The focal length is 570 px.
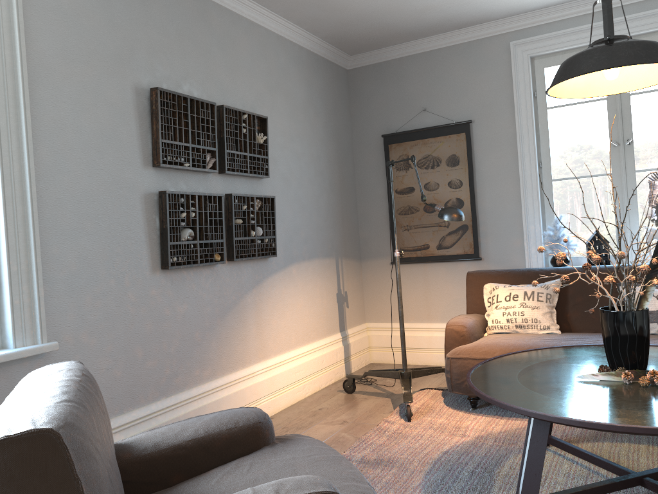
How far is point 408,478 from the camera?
257 cm

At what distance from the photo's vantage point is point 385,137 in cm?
497

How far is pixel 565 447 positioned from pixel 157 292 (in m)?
2.15

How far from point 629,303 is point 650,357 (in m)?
0.45

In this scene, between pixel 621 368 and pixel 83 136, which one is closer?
pixel 621 368

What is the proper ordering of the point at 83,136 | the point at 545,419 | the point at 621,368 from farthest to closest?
the point at 83,136 > the point at 621,368 > the point at 545,419

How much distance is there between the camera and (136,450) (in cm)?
179

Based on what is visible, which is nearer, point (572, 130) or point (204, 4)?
point (204, 4)

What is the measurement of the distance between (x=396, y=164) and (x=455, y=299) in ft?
4.12

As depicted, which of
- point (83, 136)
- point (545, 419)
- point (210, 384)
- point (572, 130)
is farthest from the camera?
point (572, 130)

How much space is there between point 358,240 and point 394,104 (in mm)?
1237

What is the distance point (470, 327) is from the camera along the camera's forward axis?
3.62 m

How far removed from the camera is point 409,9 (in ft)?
13.5

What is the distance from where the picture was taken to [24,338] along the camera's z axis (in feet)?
7.60

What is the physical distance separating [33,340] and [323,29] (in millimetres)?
3115

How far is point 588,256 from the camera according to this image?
91.9 inches

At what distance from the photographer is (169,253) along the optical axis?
300 cm

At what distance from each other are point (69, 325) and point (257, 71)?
2.18 metres

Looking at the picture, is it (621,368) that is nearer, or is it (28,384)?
(28,384)

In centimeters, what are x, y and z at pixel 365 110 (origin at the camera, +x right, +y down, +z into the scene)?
(32, -118, 509)

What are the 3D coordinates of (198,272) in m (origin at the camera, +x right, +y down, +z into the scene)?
(-0.75, 0.17, 3.27)

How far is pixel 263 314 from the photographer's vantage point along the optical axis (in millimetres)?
3803

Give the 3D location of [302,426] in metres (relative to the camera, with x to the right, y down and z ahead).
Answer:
(-0.16, 1.12, 3.48)
